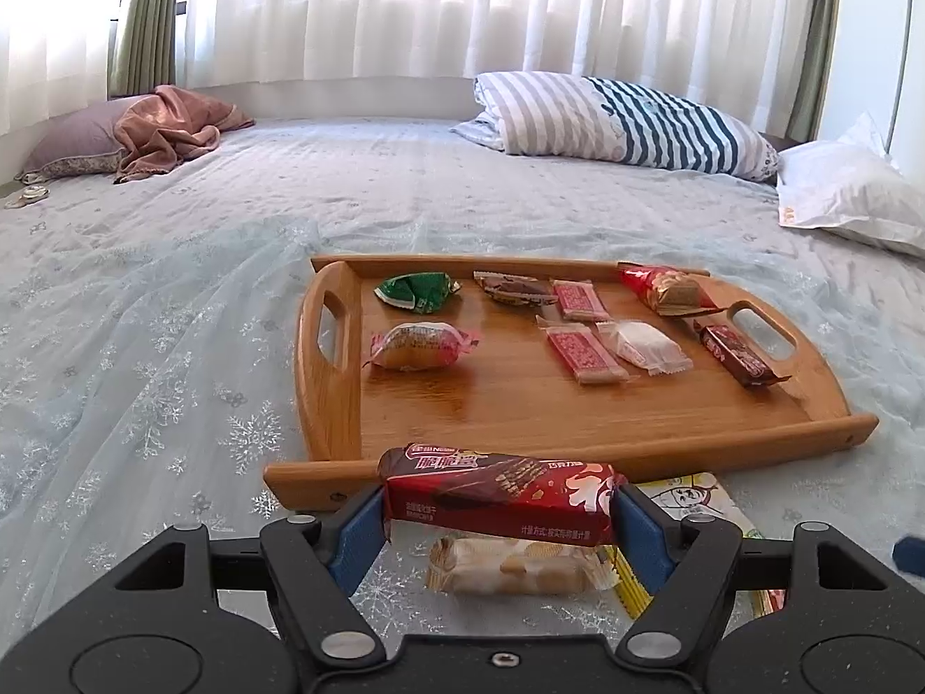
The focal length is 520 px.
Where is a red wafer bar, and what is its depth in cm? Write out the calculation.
Position in the image: (500, 497)
Edge pixels: (382, 482), (610, 507)
Size in the image = √((610 − 382)² + (507 − 482)²) = 229 px
True size ≈ 6.3 cm
Depth = focal length × true size / size in the image = 520 × 6.3 / 229 = 14.3 cm
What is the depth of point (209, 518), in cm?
20.1
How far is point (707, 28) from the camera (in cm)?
142.4
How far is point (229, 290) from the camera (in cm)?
35.9
